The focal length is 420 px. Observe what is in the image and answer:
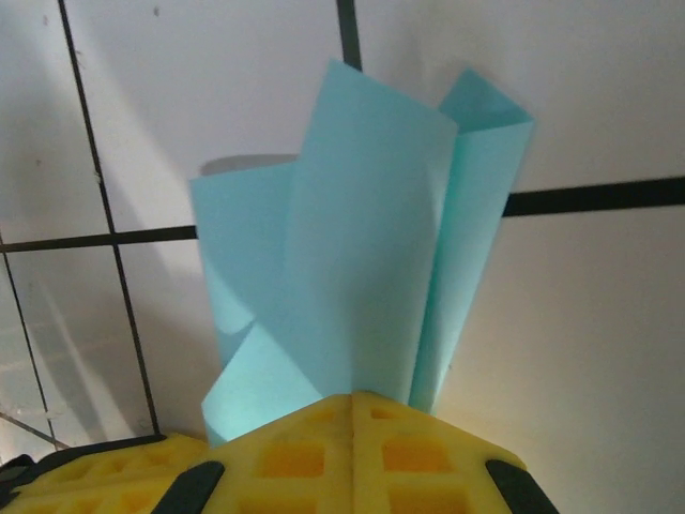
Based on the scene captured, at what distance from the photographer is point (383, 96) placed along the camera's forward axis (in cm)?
7.7

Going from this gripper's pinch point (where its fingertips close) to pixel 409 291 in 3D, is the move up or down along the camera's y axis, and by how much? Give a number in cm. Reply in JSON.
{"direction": "up", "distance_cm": 2.9}

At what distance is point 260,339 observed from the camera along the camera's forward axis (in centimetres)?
10.7

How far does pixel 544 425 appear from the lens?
0.246 feet

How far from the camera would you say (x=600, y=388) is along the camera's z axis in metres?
0.069

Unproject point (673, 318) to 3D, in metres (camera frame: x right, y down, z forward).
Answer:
(0.049, 0.008, 0.061)

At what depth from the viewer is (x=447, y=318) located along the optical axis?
8.0 centimetres

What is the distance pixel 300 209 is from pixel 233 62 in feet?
0.126

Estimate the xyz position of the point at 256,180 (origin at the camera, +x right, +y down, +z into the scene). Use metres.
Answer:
(-0.020, -0.019, 0.098)

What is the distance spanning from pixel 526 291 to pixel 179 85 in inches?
3.77

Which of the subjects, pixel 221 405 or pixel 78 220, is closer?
pixel 221 405

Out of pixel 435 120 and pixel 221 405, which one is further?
pixel 221 405

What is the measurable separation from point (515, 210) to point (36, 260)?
0.193 metres

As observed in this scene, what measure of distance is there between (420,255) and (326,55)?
0.044m

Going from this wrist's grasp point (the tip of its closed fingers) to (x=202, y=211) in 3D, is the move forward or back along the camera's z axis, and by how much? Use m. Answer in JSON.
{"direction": "forward", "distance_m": 0.018}

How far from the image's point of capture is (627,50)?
5.8cm

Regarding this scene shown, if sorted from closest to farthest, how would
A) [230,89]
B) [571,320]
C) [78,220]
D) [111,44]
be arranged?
[571,320]
[230,89]
[111,44]
[78,220]

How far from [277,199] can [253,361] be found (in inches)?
1.74

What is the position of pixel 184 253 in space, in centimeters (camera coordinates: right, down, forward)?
(-4.5, -0.2, 12.1)

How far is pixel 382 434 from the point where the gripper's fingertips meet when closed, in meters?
0.022

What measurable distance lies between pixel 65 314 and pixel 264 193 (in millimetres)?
130

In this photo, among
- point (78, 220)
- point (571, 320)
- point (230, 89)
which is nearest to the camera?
point (571, 320)

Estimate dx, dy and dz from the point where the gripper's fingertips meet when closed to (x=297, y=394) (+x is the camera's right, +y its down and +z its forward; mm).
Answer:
(-13, -1, 12)

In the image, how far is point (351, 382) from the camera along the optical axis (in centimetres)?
9.3

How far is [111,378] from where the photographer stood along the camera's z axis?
163 mm

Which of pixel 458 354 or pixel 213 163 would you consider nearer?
pixel 458 354

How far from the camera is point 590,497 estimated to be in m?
0.073
